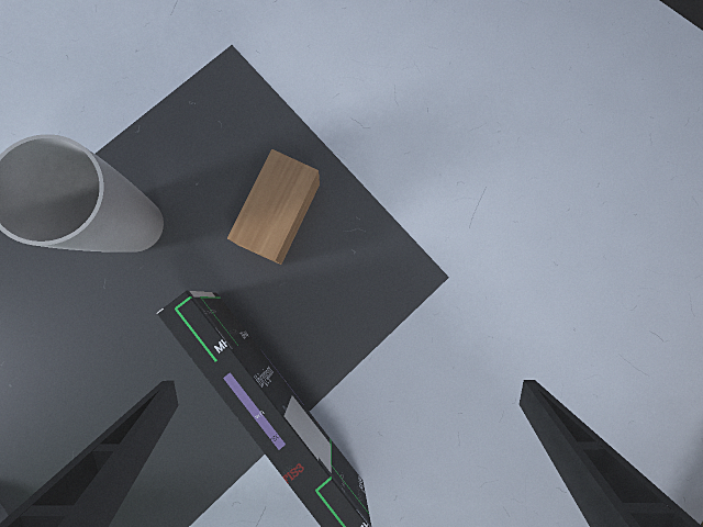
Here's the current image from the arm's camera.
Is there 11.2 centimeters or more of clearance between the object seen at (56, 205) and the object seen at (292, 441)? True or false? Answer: false
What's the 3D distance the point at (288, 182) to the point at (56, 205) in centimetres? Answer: 15.0
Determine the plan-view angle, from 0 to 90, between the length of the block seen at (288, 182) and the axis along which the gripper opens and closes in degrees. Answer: 66
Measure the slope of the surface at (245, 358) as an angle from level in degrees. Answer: 89
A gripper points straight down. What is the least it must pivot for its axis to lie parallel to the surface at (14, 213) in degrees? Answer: 3
